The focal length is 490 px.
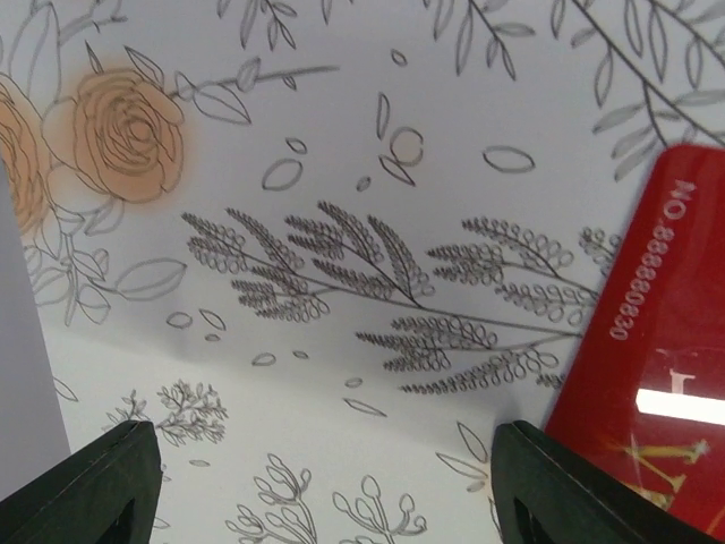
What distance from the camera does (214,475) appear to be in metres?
0.122

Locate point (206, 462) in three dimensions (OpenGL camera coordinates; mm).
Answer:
(-40, -48, -121)

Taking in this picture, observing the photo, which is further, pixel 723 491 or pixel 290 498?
pixel 290 498

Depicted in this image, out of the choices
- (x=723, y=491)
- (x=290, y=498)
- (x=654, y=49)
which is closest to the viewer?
(x=654, y=49)

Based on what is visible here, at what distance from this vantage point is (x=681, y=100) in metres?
0.074

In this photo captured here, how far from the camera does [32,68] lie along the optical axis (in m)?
0.094

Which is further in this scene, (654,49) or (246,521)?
(246,521)

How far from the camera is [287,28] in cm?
8.1

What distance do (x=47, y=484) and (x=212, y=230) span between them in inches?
2.08

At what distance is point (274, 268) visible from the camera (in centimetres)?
9.8

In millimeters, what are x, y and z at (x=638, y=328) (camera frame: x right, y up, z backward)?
(46, -9, -86)

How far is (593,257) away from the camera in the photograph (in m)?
0.084

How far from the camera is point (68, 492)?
62 millimetres

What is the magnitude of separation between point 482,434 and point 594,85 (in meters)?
0.066

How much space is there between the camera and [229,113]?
3.49 inches

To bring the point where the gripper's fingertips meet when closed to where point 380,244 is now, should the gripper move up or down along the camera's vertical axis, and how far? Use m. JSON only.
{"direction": "up", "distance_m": 0.039}

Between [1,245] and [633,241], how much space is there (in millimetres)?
139

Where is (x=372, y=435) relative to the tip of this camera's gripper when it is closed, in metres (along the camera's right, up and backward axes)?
(0.009, -0.001, -0.012)

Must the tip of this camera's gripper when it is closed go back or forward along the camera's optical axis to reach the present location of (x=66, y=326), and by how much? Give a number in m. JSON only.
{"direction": "forward", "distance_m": 0.021}

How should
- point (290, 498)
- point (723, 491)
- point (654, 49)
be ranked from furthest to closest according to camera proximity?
point (290, 498) > point (723, 491) > point (654, 49)

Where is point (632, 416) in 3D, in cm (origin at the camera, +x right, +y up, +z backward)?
(4.8, -2.6, -9.2)

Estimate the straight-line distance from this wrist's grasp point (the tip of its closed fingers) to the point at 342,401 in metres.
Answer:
0.012

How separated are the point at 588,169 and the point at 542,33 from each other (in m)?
0.022

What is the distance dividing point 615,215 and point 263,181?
0.060 metres

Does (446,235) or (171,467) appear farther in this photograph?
(171,467)

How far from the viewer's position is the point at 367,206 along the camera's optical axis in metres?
0.089

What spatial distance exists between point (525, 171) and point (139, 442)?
0.263 ft
